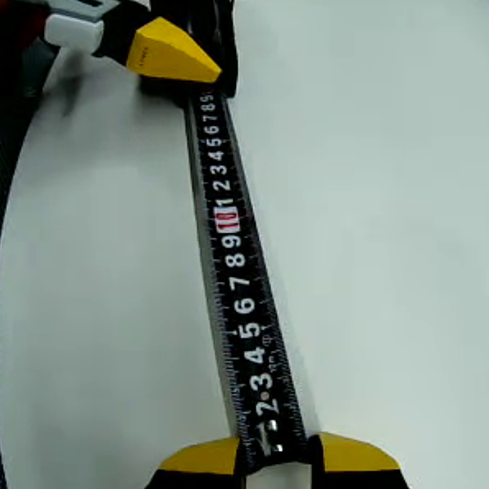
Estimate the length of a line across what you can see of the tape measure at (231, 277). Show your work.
Actual size ≈ 2.3 cm
Opposite edges: (207, 284), (264, 270)
Size in pixels = √((264 - 207)² + (284 - 270)²) = 59 px
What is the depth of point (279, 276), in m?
0.148
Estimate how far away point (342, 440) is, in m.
0.098
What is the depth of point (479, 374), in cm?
13.1
